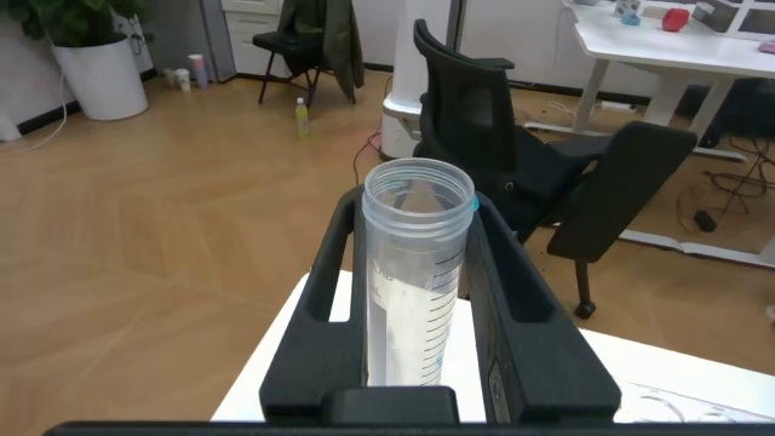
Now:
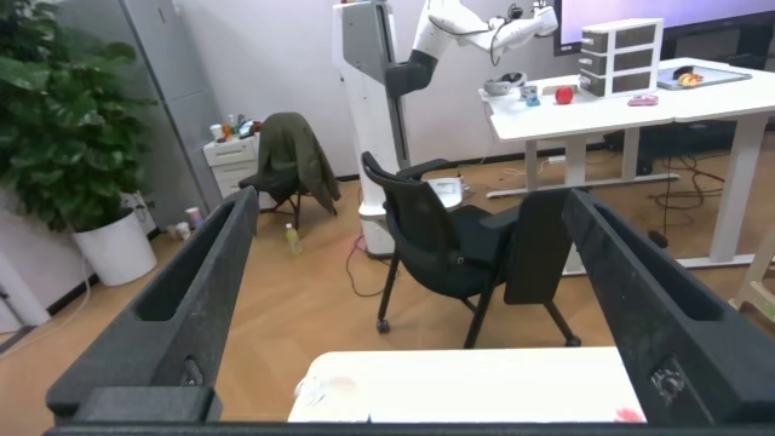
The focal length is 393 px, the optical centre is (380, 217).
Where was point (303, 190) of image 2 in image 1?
[324, 67]
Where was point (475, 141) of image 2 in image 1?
[533, 58]
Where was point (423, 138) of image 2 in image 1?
[471, 42]
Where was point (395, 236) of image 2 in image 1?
[424, 139]
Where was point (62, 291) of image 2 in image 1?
[36, 111]
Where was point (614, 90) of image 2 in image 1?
[742, 27]
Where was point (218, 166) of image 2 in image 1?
[233, 12]
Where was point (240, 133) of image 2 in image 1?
out of view
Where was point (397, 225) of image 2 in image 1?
[433, 125]
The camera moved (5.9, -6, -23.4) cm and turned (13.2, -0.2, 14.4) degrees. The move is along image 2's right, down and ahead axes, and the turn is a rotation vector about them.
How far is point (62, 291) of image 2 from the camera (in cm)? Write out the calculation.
In image 1: (36, 111)
Lens distortion: small
Without the rotation = (36, 111) rotated by (-13.2, 0.2, -14.4) degrees = (38, 290)
Disparity in x = 38 - 62 = -24 px
Pixels from centre = 38 - 380 = -342 px
Depth = (focal length * move right - pixels from centre * move ahead) / disparity = (393 * 5.9 - (-342) * (-23.4)) / (-24) = (2318.7 - 8002.8) / (-24) = -5684.1 / (-24) = 236.8 cm
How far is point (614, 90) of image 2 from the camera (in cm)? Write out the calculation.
In image 1: (742, 27)
Lens distortion: small
Without the rotation = (742, 27) rotated by (-13.2, 0.2, -14.4) degrees = (666, 54)
Disparity in x = 666 - 614 = 52 px
Pixels from centre = 666 - 380 = 286 px
Depth = (focal length * move right - pixels from centre * move ahead) / disparity = (393 * 5.9 - 286 * (-23.4)) / 52 = (2318.7 - (-6692.4)) / 52 = 9011.1 / 52 = 173.3 cm
